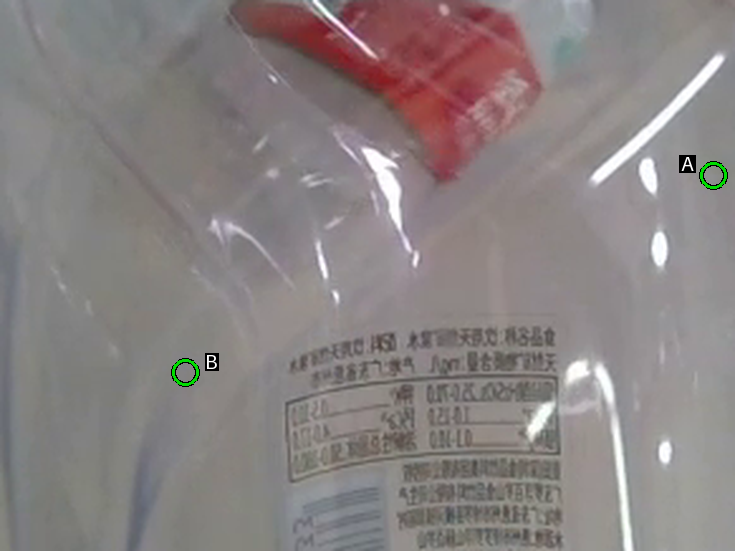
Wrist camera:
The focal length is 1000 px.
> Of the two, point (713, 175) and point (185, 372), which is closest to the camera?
point (185, 372)
